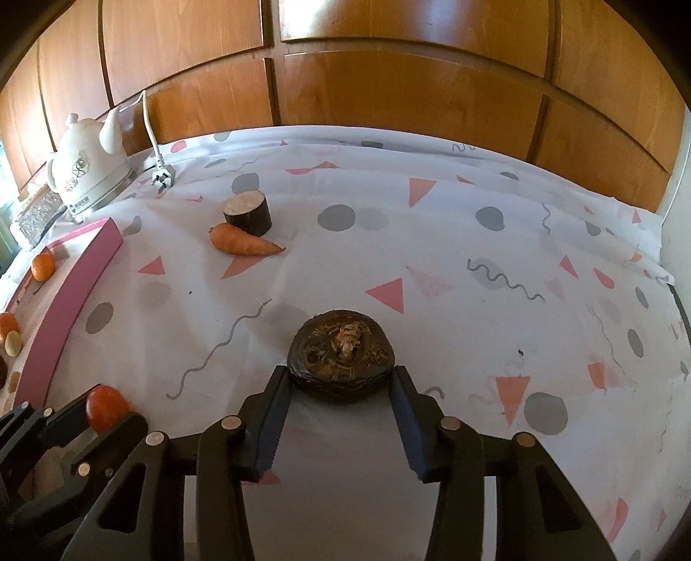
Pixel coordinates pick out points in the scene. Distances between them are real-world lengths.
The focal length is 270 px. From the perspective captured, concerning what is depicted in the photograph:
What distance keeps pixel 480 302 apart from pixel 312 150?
0.267 m

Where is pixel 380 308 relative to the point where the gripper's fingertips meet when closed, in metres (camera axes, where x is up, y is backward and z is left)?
(0.032, -0.027, -0.023)

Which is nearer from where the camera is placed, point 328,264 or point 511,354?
point 511,354

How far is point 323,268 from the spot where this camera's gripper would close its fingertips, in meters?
0.076

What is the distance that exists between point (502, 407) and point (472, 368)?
0.028m

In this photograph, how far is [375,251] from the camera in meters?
0.187

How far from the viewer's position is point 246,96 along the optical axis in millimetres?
293

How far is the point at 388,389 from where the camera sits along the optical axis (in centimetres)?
12.4

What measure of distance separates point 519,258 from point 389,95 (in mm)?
268

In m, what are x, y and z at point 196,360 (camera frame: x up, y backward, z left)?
(-0.034, -0.131, 0.080)

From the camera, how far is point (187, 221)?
0.692ft

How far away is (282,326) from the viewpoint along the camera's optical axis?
0.486 ft

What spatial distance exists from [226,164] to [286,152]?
0.276ft

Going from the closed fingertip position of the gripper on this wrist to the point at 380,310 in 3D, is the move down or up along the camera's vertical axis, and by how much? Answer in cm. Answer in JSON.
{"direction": "up", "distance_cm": 3.1}

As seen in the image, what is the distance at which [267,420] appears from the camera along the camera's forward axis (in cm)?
8.3

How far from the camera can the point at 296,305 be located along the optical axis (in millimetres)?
157

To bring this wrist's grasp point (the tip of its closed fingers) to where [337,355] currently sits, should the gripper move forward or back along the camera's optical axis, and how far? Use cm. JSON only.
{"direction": "back", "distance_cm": 1.9}

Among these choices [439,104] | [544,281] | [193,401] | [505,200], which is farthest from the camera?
[439,104]

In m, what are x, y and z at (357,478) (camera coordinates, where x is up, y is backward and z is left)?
(-0.077, -0.096, -0.008)

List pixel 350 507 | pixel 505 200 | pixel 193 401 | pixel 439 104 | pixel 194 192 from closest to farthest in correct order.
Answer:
pixel 350 507, pixel 193 401, pixel 505 200, pixel 194 192, pixel 439 104

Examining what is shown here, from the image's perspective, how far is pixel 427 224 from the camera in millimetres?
207

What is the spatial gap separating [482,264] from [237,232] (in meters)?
0.184

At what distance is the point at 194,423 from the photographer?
108mm

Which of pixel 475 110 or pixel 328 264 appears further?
pixel 475 110

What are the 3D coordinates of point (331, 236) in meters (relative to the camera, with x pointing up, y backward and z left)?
(0.049, -0.198, 0.006)

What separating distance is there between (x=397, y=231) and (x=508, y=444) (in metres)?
0.170
